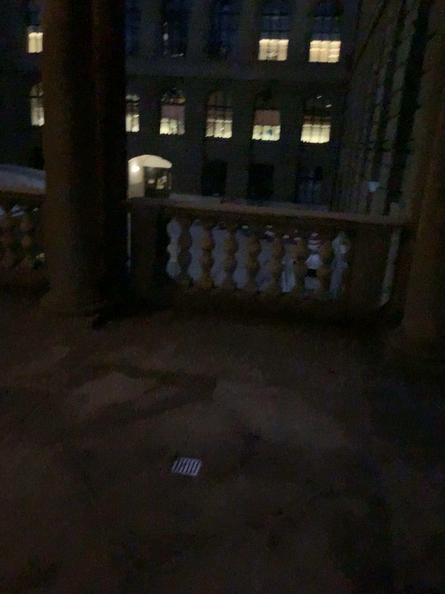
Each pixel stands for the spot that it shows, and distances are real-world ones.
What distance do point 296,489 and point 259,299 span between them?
249 centimetres

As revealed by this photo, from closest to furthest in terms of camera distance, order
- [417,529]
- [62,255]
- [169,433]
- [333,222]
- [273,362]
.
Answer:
1. [417,529]
2. [169,433]
3. [273,362]
4. [62,255]
5. [333,222]

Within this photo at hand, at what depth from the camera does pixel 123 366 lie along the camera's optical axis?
137 inches

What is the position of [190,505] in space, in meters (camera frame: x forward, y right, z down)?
(2.21, -0.14, 0.97)

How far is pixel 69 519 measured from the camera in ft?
6.83

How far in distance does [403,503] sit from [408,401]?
1055mm

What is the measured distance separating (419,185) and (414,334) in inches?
50.3

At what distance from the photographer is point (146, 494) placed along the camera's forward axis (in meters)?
2.27

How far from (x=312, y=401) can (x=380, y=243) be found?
1766mm

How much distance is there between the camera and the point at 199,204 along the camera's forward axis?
450 cm

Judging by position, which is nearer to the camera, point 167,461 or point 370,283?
point 167,461

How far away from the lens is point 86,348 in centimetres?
373

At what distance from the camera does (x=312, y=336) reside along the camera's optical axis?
13.9 ft

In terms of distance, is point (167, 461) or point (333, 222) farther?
point (333, 222)

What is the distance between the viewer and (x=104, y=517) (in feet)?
6.93

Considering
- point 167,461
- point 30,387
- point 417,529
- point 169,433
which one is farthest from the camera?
point 30,387

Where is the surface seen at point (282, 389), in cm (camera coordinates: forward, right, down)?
(331, 41, 67)

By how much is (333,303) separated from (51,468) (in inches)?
116

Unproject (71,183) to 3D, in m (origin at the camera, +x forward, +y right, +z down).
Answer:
(3.94, -1.20, -0.86)

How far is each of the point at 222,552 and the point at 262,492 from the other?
0.42m

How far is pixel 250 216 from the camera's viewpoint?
4434 mm

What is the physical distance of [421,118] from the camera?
13.3ft

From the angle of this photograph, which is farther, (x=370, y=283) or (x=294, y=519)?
(x=370, y=283)
